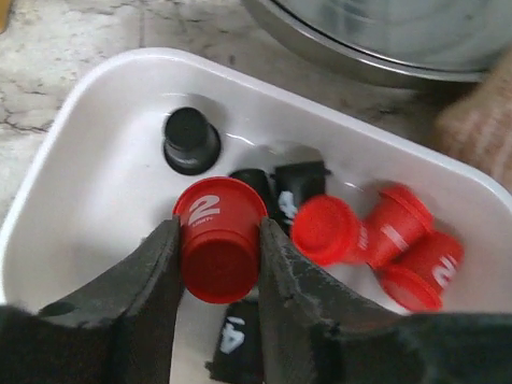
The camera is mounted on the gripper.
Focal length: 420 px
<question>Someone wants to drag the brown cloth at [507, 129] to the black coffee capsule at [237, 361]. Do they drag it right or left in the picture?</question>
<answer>left</answer>
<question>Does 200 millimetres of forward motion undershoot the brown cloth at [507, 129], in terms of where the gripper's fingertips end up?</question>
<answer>No.</answer>
